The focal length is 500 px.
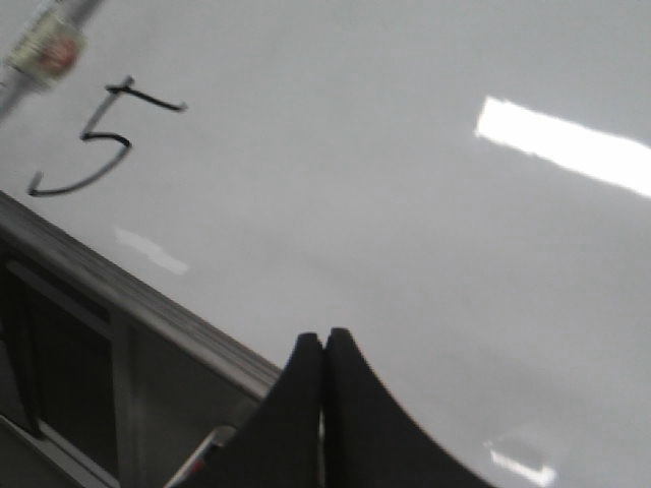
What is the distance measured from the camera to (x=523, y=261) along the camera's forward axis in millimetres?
250

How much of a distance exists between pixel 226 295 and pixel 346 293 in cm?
7.1

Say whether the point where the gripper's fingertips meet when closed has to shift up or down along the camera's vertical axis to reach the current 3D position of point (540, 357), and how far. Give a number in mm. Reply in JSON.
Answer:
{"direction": "down", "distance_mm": 28}

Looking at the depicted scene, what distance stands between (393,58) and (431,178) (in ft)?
0.253

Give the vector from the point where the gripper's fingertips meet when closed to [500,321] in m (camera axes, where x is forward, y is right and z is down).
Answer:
(0.130, 0.084, 0.012)

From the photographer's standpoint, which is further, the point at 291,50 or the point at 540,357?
the point at 291,50

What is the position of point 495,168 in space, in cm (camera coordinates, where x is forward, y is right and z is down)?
(26.4, 8.8, -3.4)

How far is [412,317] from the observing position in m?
0.258

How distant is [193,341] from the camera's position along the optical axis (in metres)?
0.280

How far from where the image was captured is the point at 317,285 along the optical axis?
275 millimetres

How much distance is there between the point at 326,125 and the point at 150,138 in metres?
0.118

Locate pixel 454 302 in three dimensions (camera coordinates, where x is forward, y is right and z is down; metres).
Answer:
(0.255, 0.064, 0.035)

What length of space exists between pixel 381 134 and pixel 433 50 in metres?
0.057

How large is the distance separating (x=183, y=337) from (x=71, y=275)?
0.281 feet

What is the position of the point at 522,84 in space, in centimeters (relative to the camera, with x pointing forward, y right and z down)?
(26.9, 10.3, -7.9)

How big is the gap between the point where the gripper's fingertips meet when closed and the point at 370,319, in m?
0.149

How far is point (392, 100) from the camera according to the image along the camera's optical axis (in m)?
0.287

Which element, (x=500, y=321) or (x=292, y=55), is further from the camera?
(x=292, y=55)

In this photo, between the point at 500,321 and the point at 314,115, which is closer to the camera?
the point at 500,321

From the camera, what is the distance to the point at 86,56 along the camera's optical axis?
0.351 metres

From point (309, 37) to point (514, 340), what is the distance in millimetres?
211

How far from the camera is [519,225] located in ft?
0.834

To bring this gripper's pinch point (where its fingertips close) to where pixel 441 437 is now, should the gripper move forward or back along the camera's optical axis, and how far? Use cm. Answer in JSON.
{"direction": "forward", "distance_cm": 12.5}

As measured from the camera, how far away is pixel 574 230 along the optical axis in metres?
0.247

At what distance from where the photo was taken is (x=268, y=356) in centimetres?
27.0
